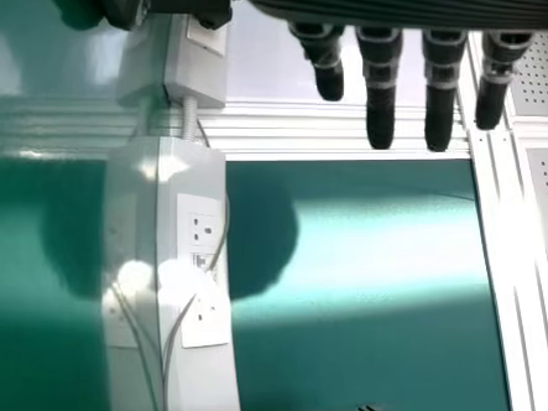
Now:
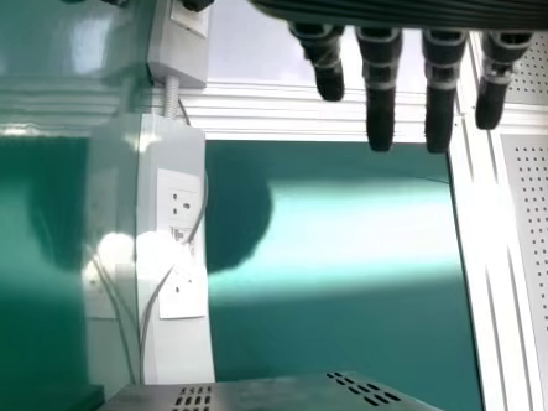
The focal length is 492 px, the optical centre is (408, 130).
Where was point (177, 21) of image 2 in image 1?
[193, 40]
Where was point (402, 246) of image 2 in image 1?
[429, 266]
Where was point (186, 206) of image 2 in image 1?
[207, 230]
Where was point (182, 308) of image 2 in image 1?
[205, 336]
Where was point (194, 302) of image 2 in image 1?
[218, 330]
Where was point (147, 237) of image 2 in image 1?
[168, 264]
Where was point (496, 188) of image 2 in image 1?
[523, 204]
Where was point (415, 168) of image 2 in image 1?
[439, 185]
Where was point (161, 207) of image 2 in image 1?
[182, 232]
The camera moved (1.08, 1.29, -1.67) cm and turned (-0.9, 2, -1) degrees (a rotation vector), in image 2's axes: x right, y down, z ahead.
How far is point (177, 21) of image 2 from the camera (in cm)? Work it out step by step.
In image 1: (193, 40)
Lens distortion: too large to triangulate
Depth ~ 53.5 cm
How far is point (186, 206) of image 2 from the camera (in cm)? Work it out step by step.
In image 1: (207, 230)
Lens distortion: too large to triangulate
Depth ~ 49.9 cm
